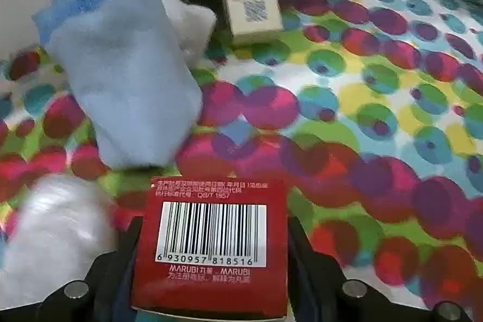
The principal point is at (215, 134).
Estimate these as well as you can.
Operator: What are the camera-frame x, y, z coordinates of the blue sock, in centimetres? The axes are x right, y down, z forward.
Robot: [-4.5, -4.7, 12.9]
